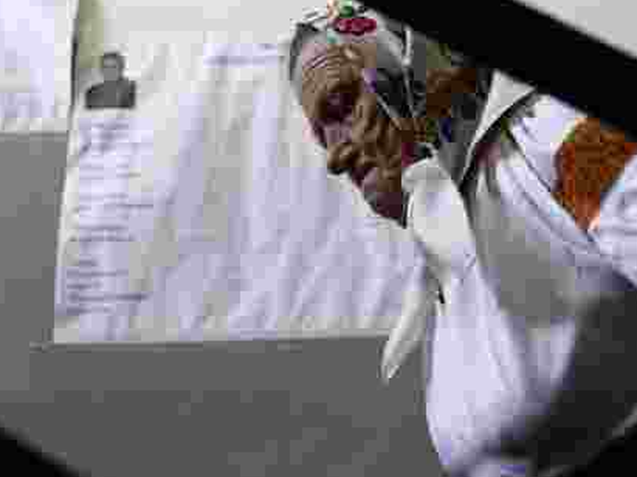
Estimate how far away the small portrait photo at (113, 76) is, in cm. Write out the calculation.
Opposite edges: (110, 51), (110, 109)
Real span: about 9.6 cm
Span in the image = 109 - 51 = 58 px
Focal length: about 1160 px
Distance = focal length * real span / span in the image = 1160 * 9.6 / 58 = 192.0 cm
